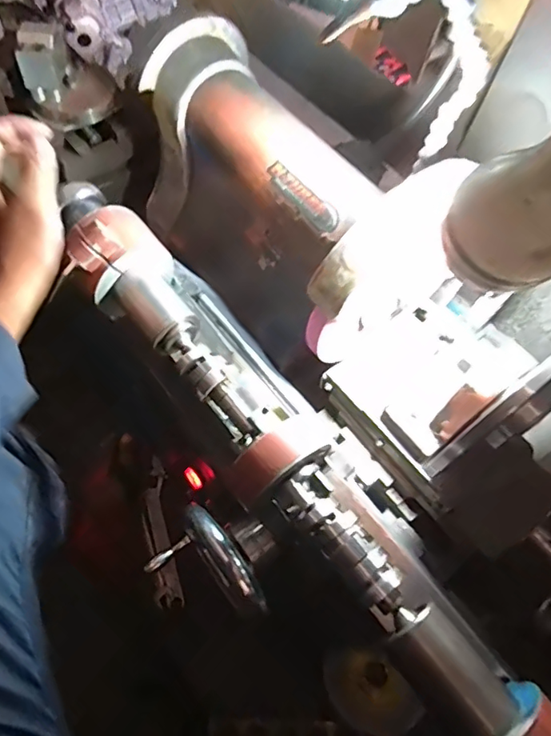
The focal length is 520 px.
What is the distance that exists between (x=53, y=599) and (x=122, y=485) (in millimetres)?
225

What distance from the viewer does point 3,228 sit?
36.9 cm

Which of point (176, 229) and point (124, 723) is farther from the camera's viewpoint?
point (124, 723)

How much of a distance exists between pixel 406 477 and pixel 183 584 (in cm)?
52.8

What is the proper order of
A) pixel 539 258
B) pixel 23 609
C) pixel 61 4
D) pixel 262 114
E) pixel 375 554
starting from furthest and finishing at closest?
pixel 61 4, pixel 262 114, pixel 23 609, pixel 375 554, pixel 539 258

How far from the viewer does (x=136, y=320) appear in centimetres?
48.9

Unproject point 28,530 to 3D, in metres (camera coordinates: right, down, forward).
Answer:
(-0.236, 0.155, 0.480)

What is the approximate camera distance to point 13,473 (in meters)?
0.49

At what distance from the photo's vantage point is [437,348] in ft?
1.93

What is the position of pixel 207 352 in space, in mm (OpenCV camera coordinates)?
(-57, -13, 431)

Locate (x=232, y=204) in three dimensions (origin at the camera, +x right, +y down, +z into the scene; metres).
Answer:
(-0.049, -0.180, 0.575)

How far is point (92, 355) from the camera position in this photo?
733 millimetres

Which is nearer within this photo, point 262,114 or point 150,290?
point 150,290

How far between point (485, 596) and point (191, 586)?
489 millimetres

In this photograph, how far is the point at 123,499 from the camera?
0.95 m

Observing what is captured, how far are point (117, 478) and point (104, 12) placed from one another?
1.48 m

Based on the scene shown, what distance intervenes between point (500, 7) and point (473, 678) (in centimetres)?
62.8

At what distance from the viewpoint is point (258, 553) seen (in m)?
0.50

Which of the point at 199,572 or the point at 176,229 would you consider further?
the point at 199,572

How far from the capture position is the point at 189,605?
0.87 meters

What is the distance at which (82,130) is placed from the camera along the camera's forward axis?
0.69m

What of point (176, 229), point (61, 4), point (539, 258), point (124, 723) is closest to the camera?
point (539, 258)

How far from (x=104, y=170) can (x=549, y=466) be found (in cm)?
69.5
